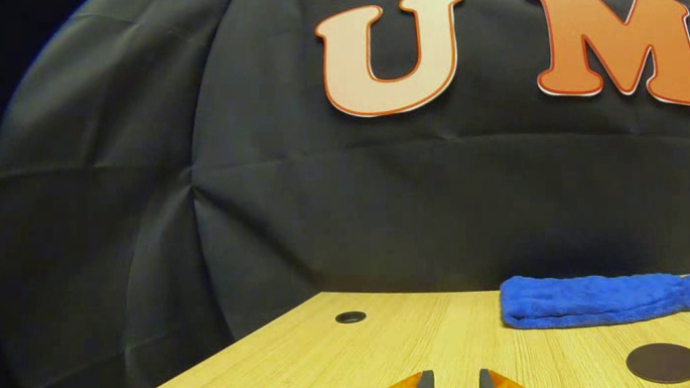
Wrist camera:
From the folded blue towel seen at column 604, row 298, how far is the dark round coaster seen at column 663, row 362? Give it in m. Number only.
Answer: 0.180
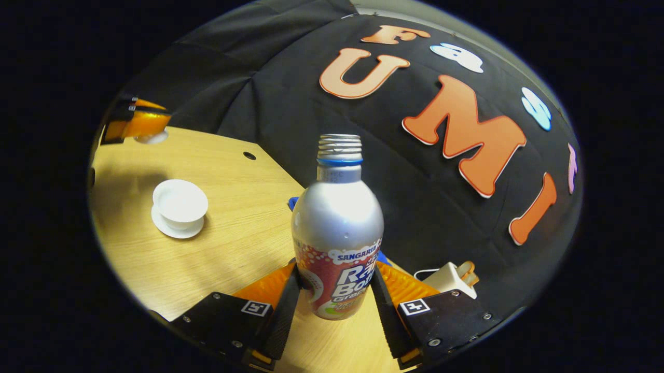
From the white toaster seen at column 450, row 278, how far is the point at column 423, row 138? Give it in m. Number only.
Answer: 0.415
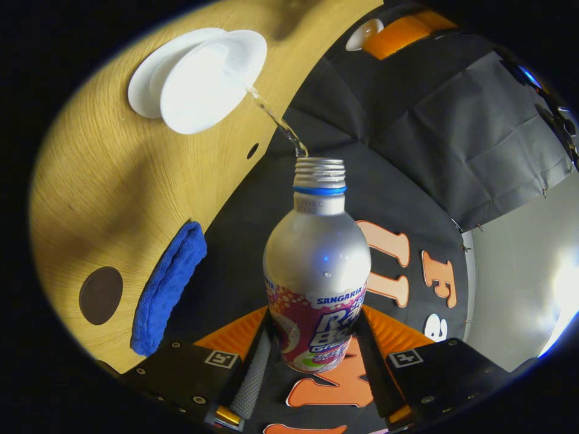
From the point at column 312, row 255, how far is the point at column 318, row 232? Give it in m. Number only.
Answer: 0.011
